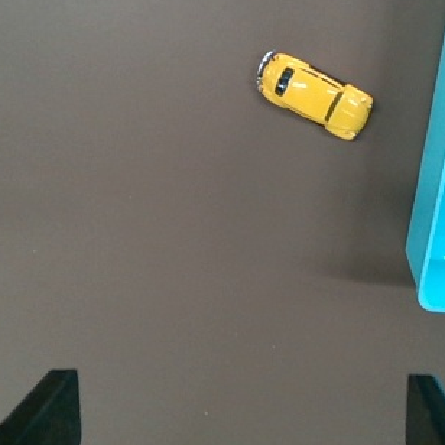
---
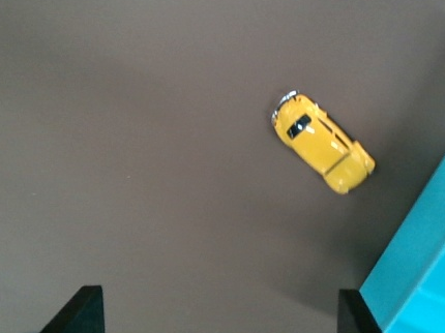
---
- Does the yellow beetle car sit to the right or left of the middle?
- right
